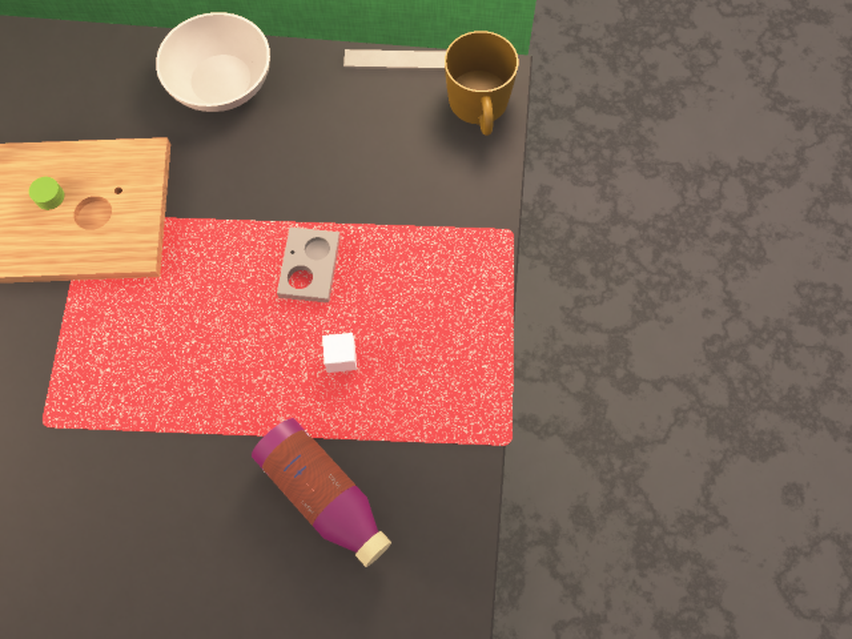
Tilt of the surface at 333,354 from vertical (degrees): 89°
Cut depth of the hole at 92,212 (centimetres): 1 centimeter
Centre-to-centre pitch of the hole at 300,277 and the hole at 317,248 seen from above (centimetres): 3 centimeters
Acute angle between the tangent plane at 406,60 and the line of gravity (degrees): 88°
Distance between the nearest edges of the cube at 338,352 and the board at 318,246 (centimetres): 4 centimeters
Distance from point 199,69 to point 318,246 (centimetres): 26 centimeters
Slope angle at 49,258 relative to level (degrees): 0°
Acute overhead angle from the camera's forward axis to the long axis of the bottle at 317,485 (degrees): 42°
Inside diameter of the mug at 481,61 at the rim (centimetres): 7 centimeters
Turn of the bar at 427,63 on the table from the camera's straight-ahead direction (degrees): 87°
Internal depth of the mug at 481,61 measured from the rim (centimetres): 6 centimeters
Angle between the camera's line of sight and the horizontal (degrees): 69°
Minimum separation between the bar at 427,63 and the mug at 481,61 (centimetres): 1 centimeter
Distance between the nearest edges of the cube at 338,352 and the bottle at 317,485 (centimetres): 6 centimeters
